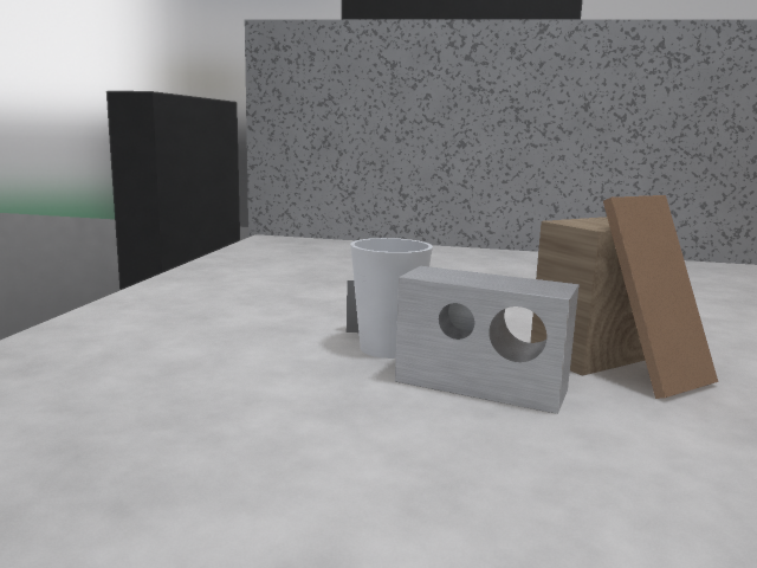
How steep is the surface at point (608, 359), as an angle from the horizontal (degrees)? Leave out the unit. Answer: 90
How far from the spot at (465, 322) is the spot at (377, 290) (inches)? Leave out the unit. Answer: 3.0
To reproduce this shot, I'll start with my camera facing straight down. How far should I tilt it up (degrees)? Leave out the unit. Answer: 76
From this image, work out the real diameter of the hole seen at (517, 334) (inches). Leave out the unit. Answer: 1.5
